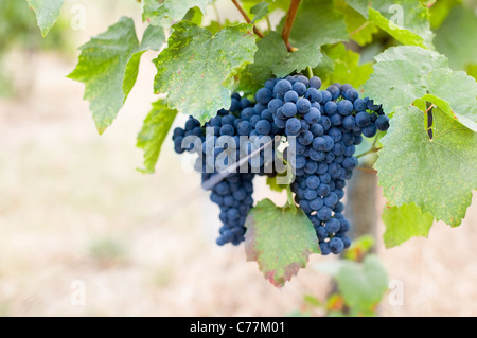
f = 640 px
the green leaf at column 112, row 68 range from camera (inches): 23.5
the spot at column 452, row 187 z-depth (inches): 20.4
the spot at column 258, row 149 → the green leaf at column 112, row 68 length (inches): 6.4
the spot at column 161, row 71 observed depth (inches): 20.9
camera depth of the spot at column 426, row 183 (inches): 20.4
the spot at column 258, row 149 depth estimate (inches): 21.3
